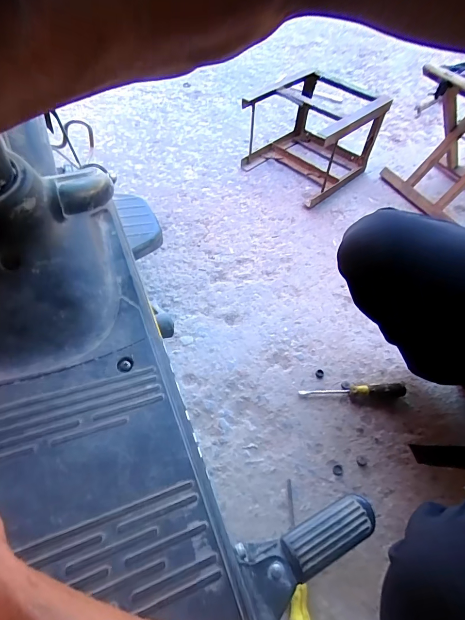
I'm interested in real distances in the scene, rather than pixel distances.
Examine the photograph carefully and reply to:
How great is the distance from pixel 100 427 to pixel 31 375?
8.2cm

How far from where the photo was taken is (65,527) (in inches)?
9.88

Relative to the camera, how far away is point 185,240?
862 millimetres

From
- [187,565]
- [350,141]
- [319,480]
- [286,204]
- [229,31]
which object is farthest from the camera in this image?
[350,141]

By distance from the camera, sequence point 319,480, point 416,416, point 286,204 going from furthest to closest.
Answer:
point 286,204
point 416,416
point 319,480

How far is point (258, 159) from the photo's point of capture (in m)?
1.073

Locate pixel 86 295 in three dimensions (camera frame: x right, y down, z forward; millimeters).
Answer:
(-147, -15, 347)

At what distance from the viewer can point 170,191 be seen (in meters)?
0.968

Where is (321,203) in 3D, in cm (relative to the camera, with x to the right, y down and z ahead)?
(24.8, -29.9, 96.8)

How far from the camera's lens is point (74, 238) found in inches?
13.79

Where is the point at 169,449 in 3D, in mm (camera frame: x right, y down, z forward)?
(-54, 119, 295)

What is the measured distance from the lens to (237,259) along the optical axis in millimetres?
836

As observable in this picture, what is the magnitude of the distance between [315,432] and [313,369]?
0.122m

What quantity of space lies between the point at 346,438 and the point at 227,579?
1.338 feet

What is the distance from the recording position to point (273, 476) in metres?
0.560

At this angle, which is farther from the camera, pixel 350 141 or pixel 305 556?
pixel 350 141

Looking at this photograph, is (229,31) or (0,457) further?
(0,457)

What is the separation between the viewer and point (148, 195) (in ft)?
3.130

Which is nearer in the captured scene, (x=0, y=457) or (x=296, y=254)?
(x=0, y=457)

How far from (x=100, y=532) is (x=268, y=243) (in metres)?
0.731

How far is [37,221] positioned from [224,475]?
0.458 meters

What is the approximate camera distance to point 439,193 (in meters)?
1.045

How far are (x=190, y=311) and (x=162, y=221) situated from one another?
290mm
